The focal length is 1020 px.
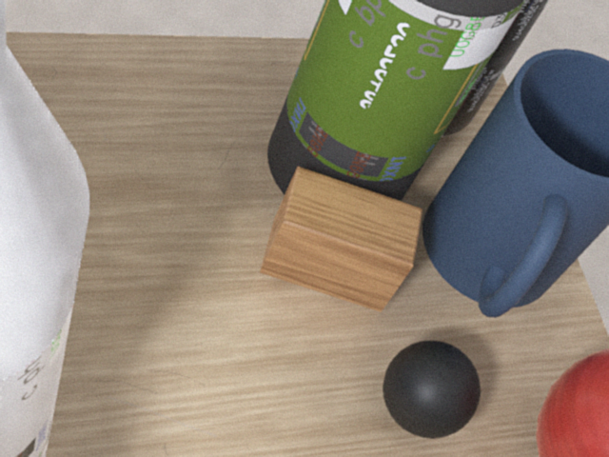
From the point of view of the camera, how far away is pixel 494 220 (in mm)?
466

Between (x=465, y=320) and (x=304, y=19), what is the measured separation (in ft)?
3.752

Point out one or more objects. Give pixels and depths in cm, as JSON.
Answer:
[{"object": "block", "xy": [342, 240], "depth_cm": 45.1}]

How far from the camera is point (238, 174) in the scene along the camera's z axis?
0.512 metres

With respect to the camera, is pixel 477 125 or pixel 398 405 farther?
pixel 477 125

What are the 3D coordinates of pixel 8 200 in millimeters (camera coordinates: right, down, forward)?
(-64, -6, 222)

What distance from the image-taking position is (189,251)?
0.480m

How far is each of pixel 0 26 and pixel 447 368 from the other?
281 mm

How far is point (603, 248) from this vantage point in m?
1.494

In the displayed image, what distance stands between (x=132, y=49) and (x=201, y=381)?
0.191 m

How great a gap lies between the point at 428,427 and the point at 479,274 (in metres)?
0.091

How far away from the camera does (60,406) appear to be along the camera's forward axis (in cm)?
42.3

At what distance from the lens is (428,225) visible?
516mm

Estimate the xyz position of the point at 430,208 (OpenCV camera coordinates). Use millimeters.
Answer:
(64, -10, 521)

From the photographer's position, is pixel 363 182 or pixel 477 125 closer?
pixel 363 182

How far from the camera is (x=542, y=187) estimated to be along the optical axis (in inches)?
17.16

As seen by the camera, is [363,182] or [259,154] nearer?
[363,182]

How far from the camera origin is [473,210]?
474 millimetres
